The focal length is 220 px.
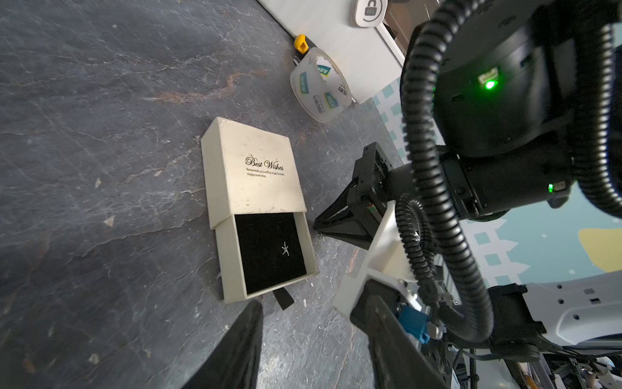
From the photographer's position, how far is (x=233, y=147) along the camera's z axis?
176 mm

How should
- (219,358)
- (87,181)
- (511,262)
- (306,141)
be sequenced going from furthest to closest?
(511,262), (306,141), (87,181), (219,358)

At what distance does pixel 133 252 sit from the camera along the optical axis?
0.444ft

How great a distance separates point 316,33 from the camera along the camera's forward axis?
1.301ft

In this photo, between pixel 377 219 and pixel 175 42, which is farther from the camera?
pixel 175 42

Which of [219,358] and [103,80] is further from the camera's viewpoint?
[103,80]

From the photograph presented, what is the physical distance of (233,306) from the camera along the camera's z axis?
0.540 feet

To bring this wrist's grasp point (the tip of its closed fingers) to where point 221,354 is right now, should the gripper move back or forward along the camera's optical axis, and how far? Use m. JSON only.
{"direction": "back", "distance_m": 0.030}

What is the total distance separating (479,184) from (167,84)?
271 millimetres

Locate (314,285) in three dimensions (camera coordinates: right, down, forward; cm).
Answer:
(0.1, 9.5, 22.9)

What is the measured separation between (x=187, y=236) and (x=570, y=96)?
0.806 ft

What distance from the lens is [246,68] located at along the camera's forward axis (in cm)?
28.4

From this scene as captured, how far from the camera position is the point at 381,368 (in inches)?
3.09

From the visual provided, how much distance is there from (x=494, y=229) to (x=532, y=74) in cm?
63.8

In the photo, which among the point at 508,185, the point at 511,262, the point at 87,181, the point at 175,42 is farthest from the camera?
the point at 511,262

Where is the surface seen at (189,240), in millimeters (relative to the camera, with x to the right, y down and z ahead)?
(-92, 36, 161)

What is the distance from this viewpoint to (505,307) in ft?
1.095

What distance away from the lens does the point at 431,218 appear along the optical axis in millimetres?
84

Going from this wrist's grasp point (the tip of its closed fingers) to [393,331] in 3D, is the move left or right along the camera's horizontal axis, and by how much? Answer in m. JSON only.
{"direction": "right", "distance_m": 0.027}

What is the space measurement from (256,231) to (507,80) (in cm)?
18.0

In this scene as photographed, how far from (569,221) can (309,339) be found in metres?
0.681

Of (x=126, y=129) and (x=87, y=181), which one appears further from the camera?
(x=126, y=129)

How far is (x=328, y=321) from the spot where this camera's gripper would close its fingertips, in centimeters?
15.1

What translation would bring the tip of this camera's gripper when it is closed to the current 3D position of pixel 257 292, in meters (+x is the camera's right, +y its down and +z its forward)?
(-0.038, 0.015, 0.051)

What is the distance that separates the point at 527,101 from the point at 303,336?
223mm

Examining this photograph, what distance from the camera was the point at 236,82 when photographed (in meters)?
0.261

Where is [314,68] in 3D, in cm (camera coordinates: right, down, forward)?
(0.1, -16.9, 32.6)
